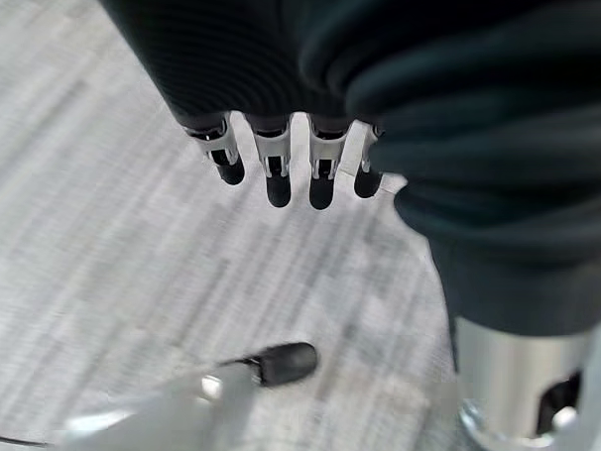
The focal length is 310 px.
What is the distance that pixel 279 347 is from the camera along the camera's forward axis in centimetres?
50.2

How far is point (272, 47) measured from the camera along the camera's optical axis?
6.7 cm

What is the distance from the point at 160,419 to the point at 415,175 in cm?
29.4

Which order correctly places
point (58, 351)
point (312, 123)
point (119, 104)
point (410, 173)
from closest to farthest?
point (410, 173)
point (312, 123)
point (58, 351)
point (119, 104)

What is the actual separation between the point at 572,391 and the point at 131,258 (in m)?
0.585

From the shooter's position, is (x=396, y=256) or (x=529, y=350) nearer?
(x=529, y=350)

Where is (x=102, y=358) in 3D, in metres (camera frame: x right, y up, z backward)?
(-0.310, -0.209, -0.482)

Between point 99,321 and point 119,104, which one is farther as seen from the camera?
point 119,104

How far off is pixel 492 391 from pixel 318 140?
4.23 inches

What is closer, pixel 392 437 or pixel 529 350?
pixel 529 350

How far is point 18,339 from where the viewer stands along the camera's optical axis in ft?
1.560

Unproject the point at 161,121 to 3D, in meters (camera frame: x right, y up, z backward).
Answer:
(-0.269, 0.200, -0.618)

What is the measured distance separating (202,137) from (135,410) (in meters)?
0.257

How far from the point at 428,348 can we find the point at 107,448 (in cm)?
48.1

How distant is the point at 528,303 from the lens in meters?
0.062

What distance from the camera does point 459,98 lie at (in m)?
0.050

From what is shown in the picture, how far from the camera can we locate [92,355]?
18.95 inches

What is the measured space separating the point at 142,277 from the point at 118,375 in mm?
155

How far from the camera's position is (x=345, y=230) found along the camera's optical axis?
1.942 ft

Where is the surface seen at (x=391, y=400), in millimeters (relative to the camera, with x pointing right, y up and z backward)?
(150, -291, -496)

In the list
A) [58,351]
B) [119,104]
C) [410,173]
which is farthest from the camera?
[119,104]

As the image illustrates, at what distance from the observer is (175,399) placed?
0.247m

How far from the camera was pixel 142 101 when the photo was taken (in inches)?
24.62
